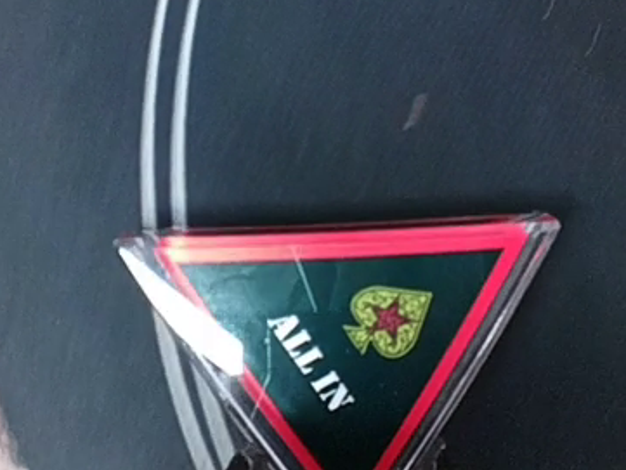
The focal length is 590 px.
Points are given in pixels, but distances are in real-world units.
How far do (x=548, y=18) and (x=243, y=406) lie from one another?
3.10 inches

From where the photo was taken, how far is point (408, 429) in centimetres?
9.1

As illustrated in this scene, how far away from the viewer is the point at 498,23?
87 mm

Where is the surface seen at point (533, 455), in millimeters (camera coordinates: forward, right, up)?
(99, 39, -41)

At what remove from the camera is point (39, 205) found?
104 millimetres

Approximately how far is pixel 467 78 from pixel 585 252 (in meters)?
0.035

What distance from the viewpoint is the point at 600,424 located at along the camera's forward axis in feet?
0.314

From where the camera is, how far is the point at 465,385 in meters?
0.091

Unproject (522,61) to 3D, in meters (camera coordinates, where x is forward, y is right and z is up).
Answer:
(0.087, 0.033, 0.027)

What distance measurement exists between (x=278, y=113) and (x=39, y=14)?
5.1 centimetres

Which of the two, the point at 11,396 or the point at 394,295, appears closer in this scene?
the point at 394,295

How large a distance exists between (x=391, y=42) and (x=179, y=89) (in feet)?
0.118

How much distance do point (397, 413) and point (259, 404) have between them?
0.071 feet

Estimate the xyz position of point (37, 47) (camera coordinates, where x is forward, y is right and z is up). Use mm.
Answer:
(99, -52, 34)

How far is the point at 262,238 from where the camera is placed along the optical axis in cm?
8.8

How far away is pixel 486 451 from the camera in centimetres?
10.0

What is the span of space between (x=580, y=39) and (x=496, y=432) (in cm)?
6.9

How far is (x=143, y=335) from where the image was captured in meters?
0.105

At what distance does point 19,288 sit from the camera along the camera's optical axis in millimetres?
108

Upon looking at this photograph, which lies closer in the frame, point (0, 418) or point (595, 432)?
point (595, 432)

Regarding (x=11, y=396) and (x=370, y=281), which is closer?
(x=370, y=281)
